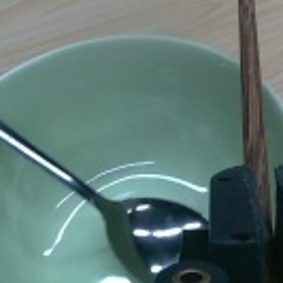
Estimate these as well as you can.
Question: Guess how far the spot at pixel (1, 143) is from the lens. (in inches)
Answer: 7.2 inches

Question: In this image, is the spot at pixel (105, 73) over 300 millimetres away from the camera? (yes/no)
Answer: no

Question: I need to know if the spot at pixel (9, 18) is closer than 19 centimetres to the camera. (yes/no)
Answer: no

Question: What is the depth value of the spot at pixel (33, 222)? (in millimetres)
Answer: 195 millimetres

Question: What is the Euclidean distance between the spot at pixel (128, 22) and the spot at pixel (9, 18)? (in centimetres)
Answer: 7.9 centimetres

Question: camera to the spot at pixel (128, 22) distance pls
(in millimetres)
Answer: 307 millimetres

